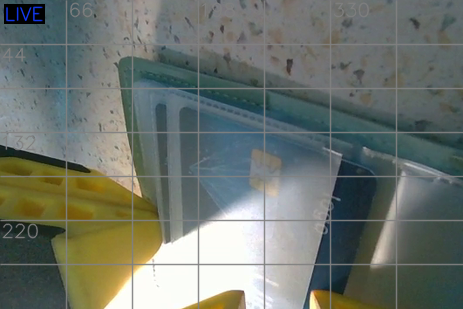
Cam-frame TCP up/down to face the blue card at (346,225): Up.
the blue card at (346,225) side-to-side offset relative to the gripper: Right 1.6 cm.
